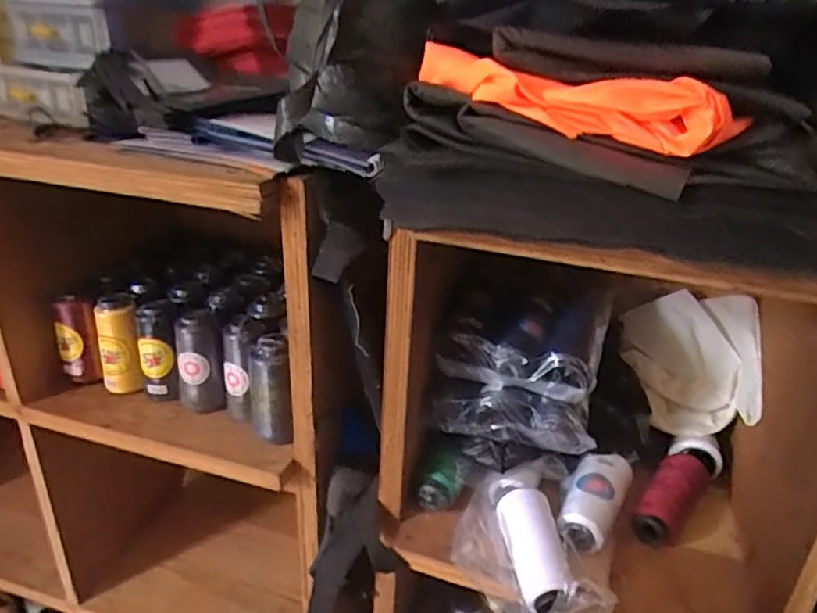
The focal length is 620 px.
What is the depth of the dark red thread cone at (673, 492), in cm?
63.1
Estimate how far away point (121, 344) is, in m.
0.675
